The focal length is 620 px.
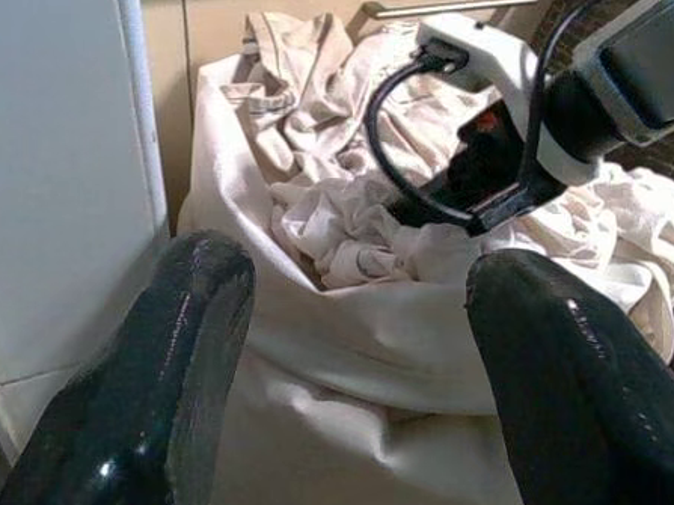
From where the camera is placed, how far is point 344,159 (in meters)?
0.440

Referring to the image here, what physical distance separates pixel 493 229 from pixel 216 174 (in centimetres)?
15.3

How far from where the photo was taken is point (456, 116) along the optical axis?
49.2 centimetres

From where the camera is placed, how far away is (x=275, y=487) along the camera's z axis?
0.382 m

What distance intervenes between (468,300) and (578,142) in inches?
9.30

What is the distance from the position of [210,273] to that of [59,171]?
280 mm

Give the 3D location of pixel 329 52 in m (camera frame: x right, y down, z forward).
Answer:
(-0.006, -0.166, 0.499)

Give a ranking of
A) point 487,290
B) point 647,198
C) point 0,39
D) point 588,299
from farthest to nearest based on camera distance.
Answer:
point 647,198
point 0,39
point 487,290
point 588,299

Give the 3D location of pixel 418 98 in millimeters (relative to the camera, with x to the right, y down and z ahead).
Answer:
(65, -123, 488)

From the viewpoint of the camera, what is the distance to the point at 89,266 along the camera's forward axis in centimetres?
37.5

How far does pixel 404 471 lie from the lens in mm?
358

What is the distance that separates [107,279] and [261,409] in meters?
0.131

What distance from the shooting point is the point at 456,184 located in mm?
356

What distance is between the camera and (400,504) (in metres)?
0.378

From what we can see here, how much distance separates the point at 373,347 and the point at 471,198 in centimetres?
10.1

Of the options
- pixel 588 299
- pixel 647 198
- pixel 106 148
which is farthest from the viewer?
pixel 647 198

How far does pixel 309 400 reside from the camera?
339 millimetres

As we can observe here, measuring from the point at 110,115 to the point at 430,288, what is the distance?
192mm

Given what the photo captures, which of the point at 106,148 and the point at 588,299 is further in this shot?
the point at 106,148

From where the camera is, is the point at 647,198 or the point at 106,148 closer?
the point at 106,148

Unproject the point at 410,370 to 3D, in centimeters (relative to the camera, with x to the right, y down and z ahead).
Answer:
(3.9, 6.2, 33.5)

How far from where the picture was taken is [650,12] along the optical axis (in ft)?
0.893
